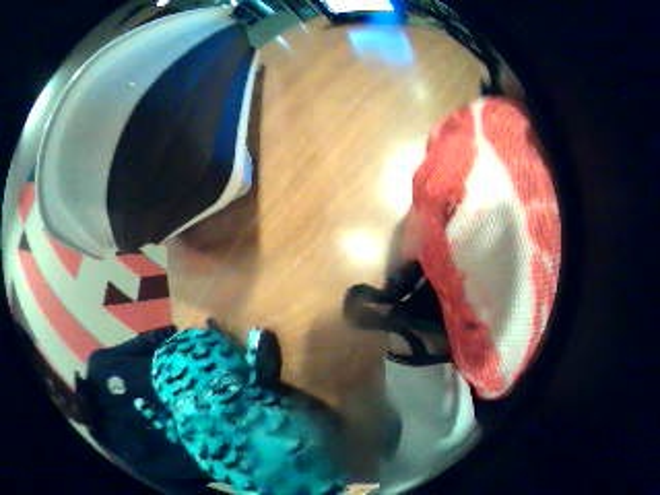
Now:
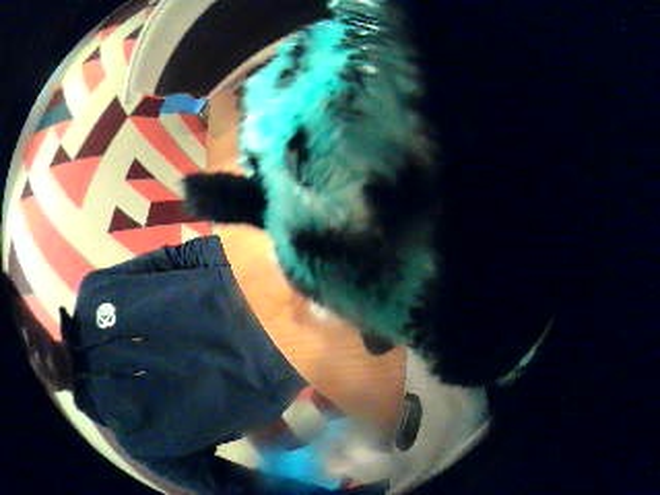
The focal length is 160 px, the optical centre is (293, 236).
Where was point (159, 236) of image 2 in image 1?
[151, 310]
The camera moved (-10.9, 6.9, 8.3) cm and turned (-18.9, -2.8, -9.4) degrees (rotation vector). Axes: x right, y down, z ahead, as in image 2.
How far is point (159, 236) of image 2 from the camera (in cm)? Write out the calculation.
In image 1: (151, 310)
Lens distortion: too large to triangulate
Estimated depth ~ 93.0 cm
